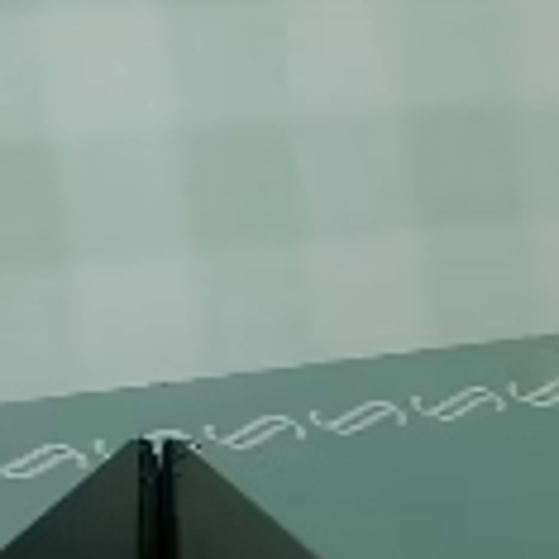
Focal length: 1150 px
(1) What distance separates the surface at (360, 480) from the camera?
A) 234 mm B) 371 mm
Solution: B
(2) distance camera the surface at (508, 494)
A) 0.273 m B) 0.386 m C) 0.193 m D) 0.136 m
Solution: B
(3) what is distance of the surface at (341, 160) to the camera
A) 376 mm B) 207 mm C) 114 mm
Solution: A
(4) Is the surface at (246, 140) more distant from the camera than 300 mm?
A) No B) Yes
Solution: B
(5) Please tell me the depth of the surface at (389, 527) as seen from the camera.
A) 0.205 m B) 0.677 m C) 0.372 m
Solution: C
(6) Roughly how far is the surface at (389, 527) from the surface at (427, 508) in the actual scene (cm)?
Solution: 1.5 cm
